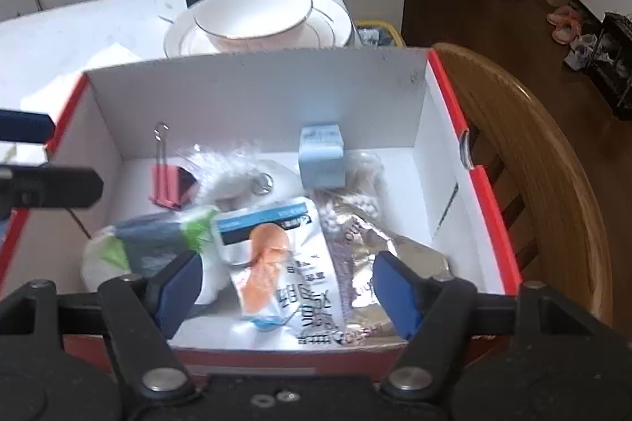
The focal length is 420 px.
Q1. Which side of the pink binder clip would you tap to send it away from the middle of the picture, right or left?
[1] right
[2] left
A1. 1

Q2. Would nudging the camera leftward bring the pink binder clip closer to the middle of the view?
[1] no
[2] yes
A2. 2

